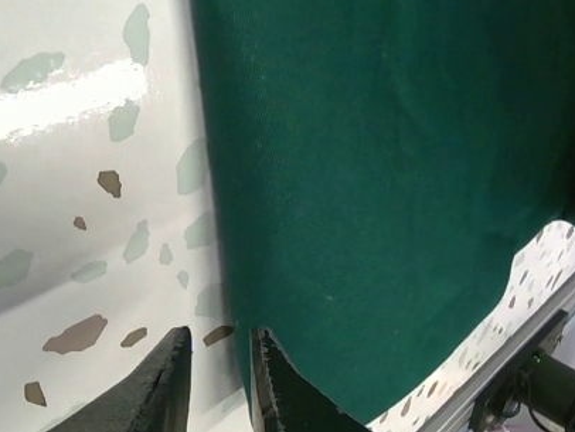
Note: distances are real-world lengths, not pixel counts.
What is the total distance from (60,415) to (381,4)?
0.594 feet

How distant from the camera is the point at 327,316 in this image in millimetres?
243

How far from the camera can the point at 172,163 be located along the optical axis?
0.168m

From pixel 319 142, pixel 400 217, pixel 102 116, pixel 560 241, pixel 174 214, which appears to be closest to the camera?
pixel 102 116

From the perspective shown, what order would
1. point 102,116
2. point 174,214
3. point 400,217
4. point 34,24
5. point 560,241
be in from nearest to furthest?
point 34,24 < point 102,116 < point 174,214 < point 400,217 < point 560,241

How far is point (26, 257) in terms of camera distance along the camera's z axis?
14.3cm

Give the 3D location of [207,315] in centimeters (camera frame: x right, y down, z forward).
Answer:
(-3.1, 3.8, 20.8)

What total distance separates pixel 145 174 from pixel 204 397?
0.110m

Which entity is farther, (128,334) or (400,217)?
(400,217)

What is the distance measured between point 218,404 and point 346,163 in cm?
11.7

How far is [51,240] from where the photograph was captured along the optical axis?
0.147m

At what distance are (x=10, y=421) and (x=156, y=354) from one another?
77mm

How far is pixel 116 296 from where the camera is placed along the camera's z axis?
0.172 metres

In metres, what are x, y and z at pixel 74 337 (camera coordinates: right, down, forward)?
(-0.066, 0.038, 0.166)

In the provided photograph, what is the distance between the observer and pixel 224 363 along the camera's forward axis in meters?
0.229

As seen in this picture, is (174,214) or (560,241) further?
(560,241)

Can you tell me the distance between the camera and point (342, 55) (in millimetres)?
198

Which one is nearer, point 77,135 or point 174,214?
point 77,135

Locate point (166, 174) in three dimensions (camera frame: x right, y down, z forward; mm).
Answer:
(-37, -12, 168)

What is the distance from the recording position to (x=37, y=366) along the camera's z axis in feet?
0.523

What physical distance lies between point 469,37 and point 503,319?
345mm

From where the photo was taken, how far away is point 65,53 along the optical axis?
131 millimetres
